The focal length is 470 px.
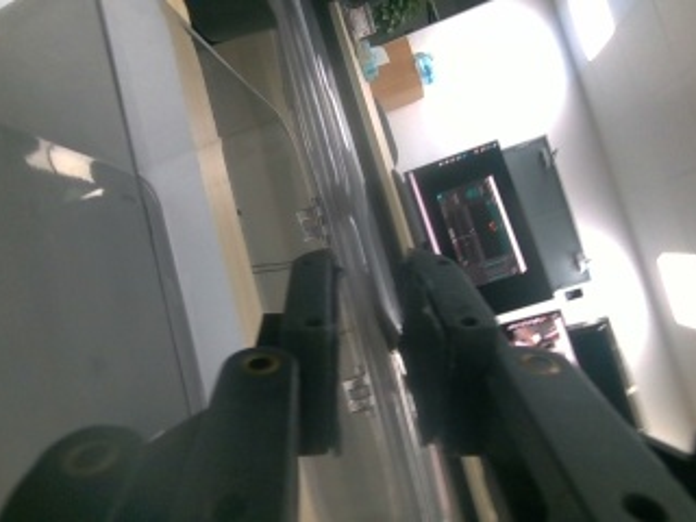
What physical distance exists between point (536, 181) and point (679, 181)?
3.594ft

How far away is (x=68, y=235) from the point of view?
0.220 metres

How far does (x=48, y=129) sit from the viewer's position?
0.219 m

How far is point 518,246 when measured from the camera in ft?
5.497

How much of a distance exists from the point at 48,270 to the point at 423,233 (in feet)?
5.305

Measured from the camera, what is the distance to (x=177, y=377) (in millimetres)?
267

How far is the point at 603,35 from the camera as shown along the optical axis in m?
3.419

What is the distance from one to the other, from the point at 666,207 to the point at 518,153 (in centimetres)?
119.1

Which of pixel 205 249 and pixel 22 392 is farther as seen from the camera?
pixel 205 249

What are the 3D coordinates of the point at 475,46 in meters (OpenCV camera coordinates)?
(1.085, -1.837, 4.073)

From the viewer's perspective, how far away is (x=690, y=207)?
308.0cm

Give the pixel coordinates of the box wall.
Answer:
(1, 327)

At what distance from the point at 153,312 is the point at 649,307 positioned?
4.325 meters

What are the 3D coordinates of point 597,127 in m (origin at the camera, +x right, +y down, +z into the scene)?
(2.000, -1.079, 3.864)

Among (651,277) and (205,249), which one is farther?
(651,277)

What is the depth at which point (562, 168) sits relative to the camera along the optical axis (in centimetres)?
393.1

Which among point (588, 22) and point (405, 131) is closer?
point (588, 22)

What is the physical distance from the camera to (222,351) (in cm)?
32.2
